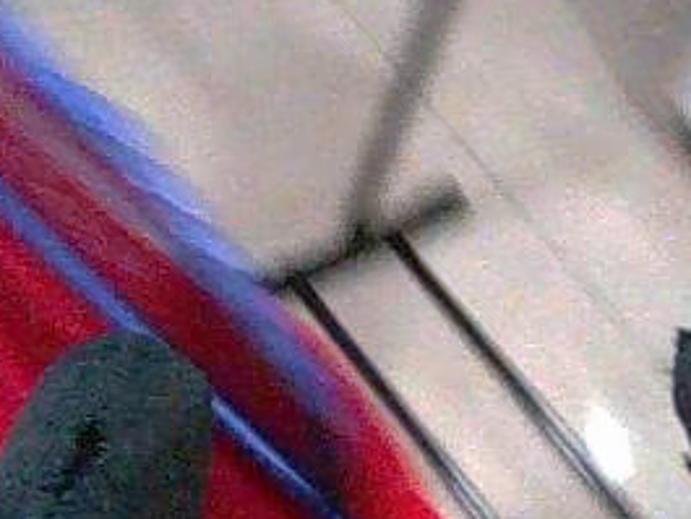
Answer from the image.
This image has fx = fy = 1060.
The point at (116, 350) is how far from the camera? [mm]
89 millimetres

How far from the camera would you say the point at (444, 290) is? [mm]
1108 millimetres

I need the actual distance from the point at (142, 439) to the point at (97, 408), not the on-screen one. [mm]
5 millimetres

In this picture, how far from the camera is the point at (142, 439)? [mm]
78 millimetres

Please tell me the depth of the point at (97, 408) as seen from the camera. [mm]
80 millimetres

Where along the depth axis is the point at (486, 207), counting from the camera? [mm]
1204 millimetres

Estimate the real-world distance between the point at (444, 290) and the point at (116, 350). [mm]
1027 millimetres

